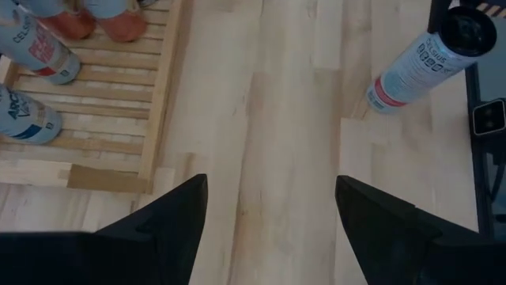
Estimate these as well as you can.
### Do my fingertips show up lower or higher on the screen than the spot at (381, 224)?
Higher

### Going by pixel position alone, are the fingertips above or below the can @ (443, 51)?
Below

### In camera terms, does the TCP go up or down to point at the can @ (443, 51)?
Up

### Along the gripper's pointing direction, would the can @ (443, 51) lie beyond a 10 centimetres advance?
Yes

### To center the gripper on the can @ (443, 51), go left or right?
Right

